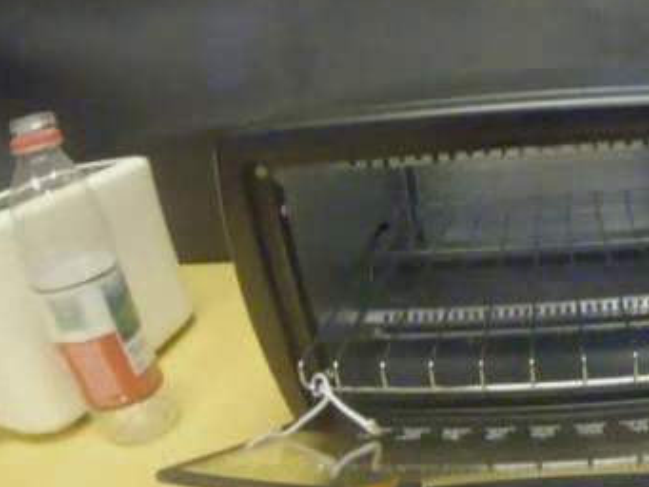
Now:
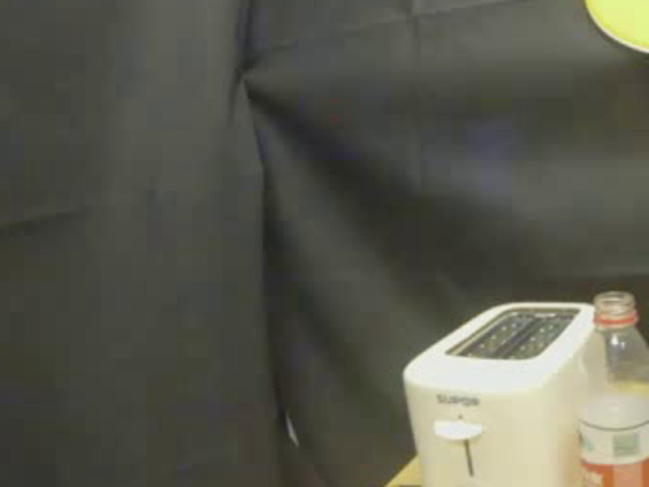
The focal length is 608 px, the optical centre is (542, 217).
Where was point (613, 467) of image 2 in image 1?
[68, 345]
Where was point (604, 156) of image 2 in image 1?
[195, 2]
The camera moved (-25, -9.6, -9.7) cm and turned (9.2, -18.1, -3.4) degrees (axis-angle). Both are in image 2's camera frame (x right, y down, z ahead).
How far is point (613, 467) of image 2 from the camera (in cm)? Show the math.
Same point in image 1: (68, 345)
Lens distortion: too large to triangulate
Depth ≈ 44.0 cm
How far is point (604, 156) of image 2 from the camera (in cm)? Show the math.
Same point in image 1: (195, 2)
Lens distortion: too large to triangulate
Depth ≈ 77.6 cm
